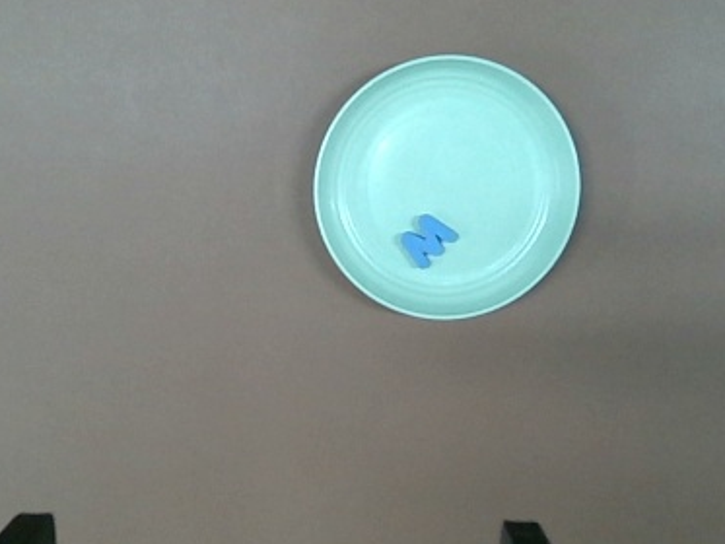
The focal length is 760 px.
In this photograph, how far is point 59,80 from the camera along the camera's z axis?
592 mm

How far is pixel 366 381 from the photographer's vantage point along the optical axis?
2.069 feet

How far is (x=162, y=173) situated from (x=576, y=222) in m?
0.332

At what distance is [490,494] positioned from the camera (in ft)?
2.119

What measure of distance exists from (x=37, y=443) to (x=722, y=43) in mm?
647

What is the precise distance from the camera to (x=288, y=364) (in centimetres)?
63.0

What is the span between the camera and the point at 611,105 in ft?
1.918

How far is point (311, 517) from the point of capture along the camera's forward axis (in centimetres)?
65.5

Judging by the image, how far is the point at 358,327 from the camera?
62.2cm

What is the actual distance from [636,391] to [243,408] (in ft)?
1.069

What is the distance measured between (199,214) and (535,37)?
0.971 feet

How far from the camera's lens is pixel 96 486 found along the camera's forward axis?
656 mm

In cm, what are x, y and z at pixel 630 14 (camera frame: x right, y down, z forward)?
(20.0, -19.3, 57.2)

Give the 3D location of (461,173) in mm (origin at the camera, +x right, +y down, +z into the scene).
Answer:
(76, -76, 591)

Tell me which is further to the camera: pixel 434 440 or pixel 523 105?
pixel 434 440

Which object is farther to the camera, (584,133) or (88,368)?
(88,368)

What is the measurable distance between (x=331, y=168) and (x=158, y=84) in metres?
0.154

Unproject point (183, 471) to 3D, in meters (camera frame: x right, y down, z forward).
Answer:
(-0.157, 0.174, 0.651)

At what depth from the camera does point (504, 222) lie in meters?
0.595

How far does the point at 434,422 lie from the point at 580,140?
0.840 feet

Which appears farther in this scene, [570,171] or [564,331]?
[564,331]
